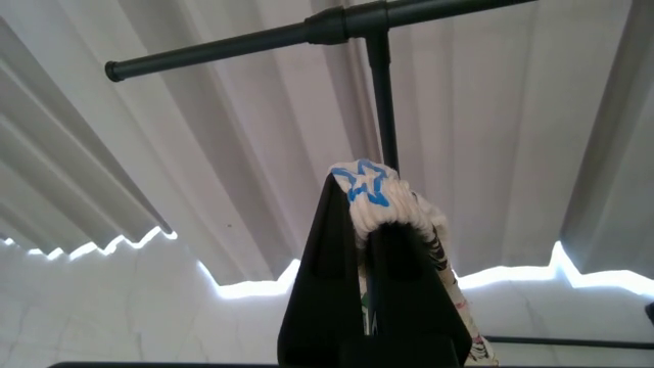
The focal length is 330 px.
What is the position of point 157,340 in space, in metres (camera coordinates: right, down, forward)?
(-0.694, 0.646, 1.390)

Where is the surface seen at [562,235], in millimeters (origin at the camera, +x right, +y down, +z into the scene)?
(796, 163, 1103)

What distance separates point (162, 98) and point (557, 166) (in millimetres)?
1078

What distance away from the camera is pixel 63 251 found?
1858 mm

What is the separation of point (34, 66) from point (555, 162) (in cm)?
160.7

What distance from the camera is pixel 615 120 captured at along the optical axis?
0.783 metres

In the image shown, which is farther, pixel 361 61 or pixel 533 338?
pixel 533 338

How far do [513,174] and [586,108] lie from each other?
0.234 metres

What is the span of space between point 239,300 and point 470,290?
92.3 centimetres

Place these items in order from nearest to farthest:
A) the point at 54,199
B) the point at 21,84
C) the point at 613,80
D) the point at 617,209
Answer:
the point at 613,80 < the point at 617,209 < the point at 21,84 < the point at 54,199

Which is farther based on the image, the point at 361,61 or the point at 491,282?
the point at 491,282

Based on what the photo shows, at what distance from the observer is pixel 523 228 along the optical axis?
1.071m

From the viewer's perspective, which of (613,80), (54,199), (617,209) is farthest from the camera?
(54,199)

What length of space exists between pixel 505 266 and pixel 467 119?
672 mm

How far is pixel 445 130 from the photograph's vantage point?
34.61 inches

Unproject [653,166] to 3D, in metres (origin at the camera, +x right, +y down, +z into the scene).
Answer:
(0.823, -0.052, 0.827)

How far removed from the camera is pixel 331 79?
0.832 m

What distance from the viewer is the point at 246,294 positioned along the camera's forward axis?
142.4cm

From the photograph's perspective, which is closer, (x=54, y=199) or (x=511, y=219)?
(x=511, y=219)

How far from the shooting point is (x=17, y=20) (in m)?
0.823

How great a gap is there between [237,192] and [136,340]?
2.759ft

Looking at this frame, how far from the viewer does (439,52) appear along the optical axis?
2.424 ft

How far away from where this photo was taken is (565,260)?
1167 mm
